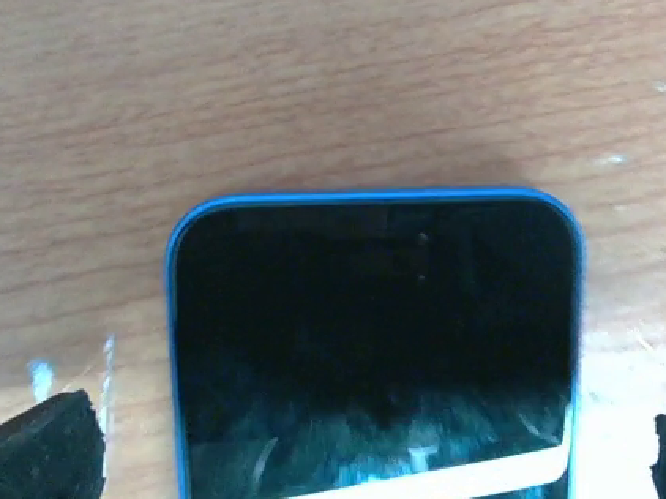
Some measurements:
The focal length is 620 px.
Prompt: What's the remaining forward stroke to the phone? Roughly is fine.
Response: 0.02 metres.

